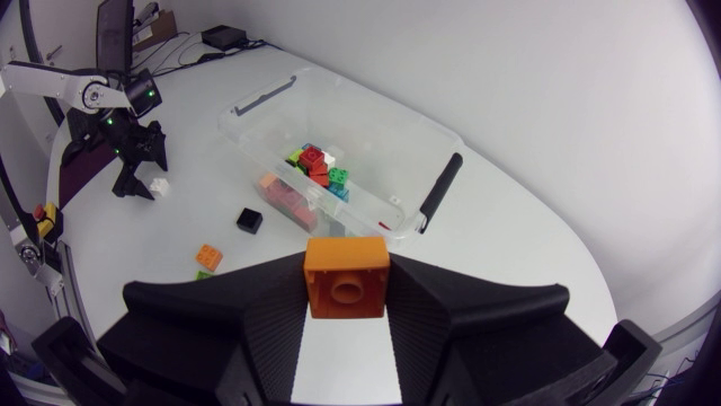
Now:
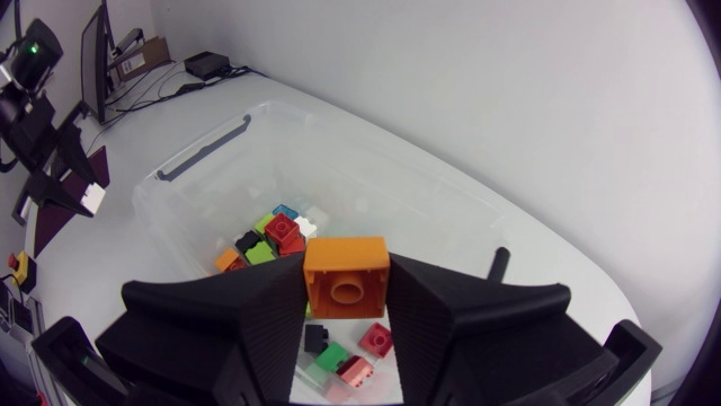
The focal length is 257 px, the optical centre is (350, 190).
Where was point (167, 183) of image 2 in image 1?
[237, 116]
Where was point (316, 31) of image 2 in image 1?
[330, 14]
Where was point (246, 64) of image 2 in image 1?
[262, 38]
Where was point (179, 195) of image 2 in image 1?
[244, 127]
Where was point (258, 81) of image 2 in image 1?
[274, 53]
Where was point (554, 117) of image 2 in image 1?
[517, 92]
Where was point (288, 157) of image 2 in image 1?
[320, 107]
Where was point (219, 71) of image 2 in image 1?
[237, 43]
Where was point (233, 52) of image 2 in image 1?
[250, 27]
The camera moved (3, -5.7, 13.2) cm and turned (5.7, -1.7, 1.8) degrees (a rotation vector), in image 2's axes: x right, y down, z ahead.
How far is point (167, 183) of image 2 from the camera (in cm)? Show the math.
Match in image 1: (237, 116)
Lens distortion: too large to triangulate
Depth by eye ≈ 20.3 cm
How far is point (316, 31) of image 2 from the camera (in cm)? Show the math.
Match in image 1: (330, 14)
Lens distortion: too large to triangulate
Depth by eye ≈ 52.2 cm
